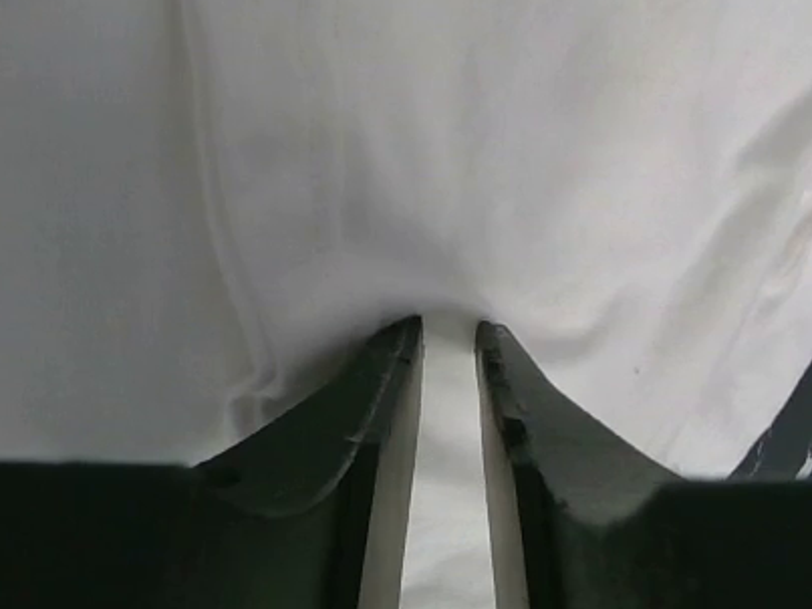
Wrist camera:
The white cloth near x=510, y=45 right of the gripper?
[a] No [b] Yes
[b] Yes
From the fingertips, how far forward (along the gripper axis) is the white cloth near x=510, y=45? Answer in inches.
0.9in
